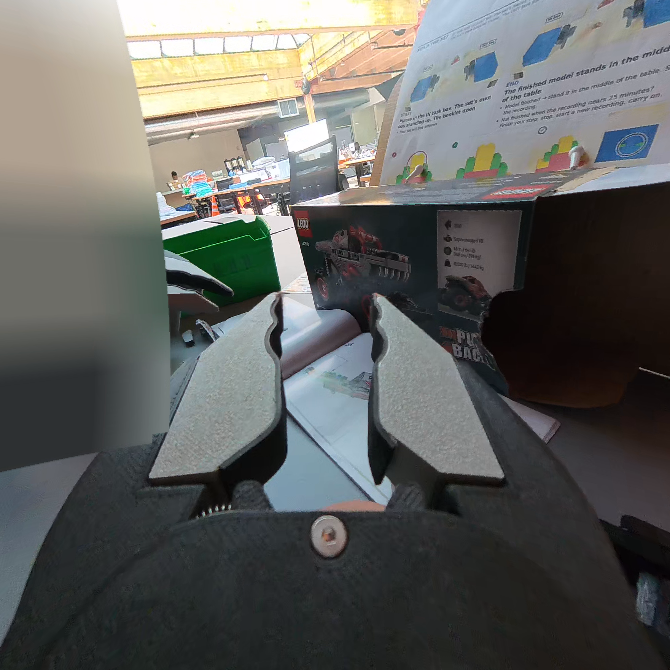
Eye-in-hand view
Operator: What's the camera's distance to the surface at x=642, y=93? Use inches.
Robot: 9.1 in
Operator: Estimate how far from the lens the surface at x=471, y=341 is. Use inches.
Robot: 9.3 in
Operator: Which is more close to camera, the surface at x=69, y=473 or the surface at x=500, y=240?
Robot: the surface at x=500, y=240
